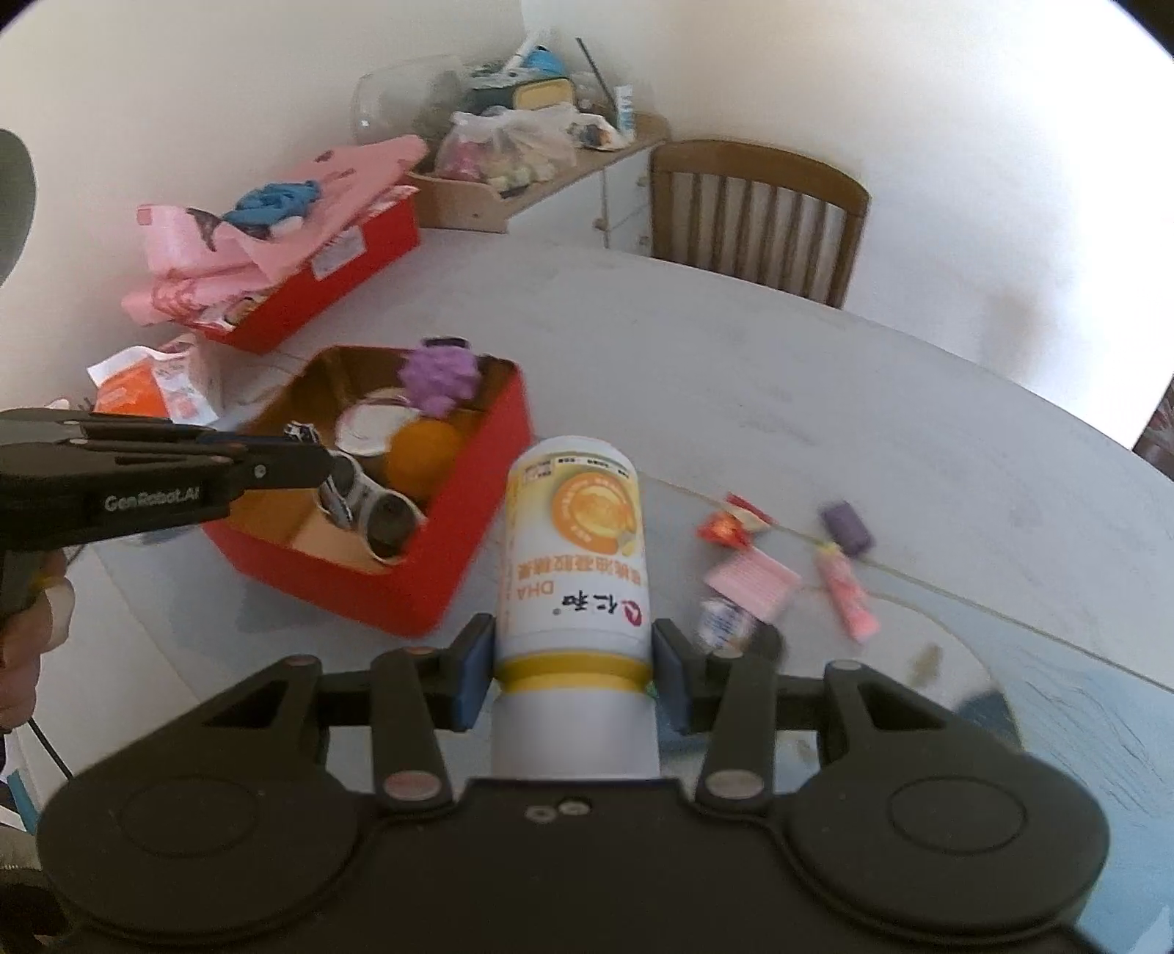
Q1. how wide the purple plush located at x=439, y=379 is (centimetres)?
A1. 5.3 centimetres

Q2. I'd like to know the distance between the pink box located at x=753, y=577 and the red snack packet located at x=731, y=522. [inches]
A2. 1.4 inches

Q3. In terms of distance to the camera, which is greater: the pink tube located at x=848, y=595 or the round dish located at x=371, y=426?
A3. the round dish

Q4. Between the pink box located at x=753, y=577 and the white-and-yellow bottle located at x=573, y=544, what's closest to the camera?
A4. the white-and-yellow bottle

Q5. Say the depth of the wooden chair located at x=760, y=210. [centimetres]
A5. 96.6 centimetres

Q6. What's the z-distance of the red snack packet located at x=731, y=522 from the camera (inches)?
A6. 12.2 inches

